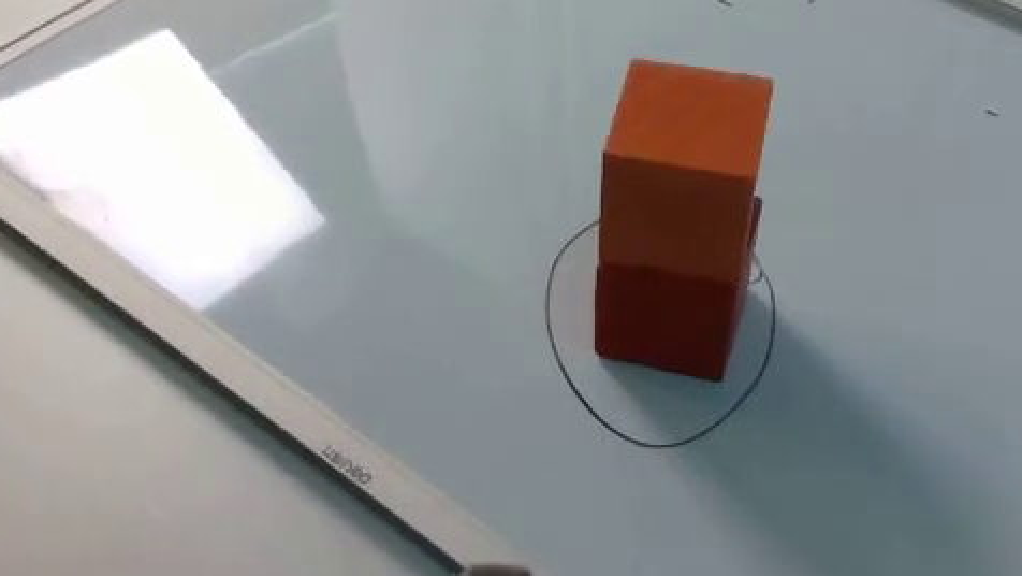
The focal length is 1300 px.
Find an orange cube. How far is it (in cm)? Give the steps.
Location: (685, 168)
Endpoints: (666, 271), (695, 69)
Apparent size = sqrt((695 - 666)^2 + (271 - 69)^2) = 204 px
Real size ≈ 6.8 cm
Distance from the camera = focal length * real size / apparent size = 1300 * 6.8 / 204 = 43.3 cm
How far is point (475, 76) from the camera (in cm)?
59.7
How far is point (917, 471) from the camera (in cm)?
45.4
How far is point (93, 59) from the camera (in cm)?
60.5
